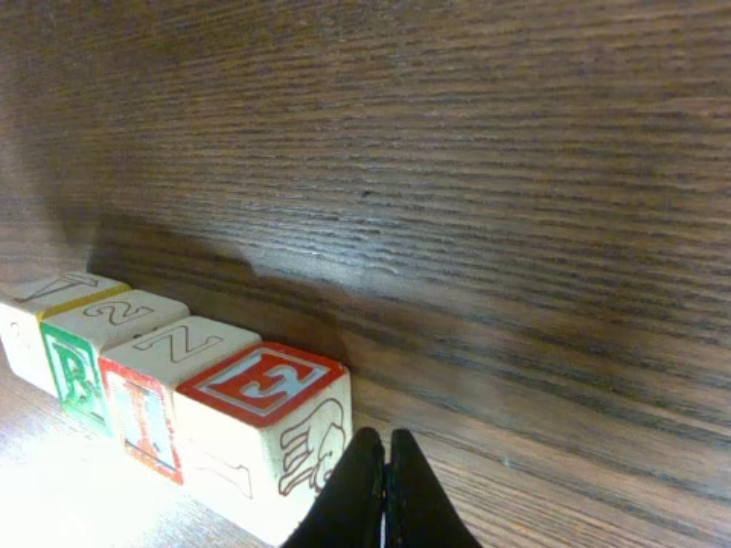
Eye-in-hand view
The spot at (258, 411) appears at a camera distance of 4 in.
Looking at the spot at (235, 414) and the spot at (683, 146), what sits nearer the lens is the spot at (683, 146).
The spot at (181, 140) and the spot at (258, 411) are 3 in apart.
